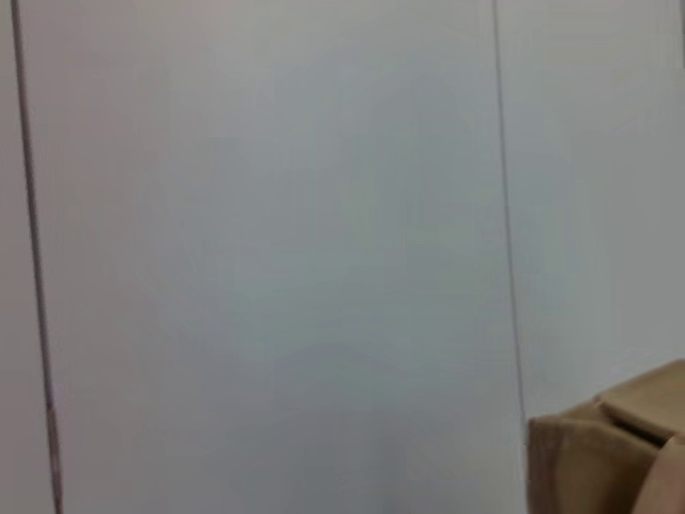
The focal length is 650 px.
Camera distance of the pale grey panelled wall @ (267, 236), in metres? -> About 0.44 m.
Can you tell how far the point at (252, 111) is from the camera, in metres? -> About 0.43 m.
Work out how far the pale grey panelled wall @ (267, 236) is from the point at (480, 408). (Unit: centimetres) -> About 27 cm.
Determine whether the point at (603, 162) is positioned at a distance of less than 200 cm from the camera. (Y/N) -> Y.
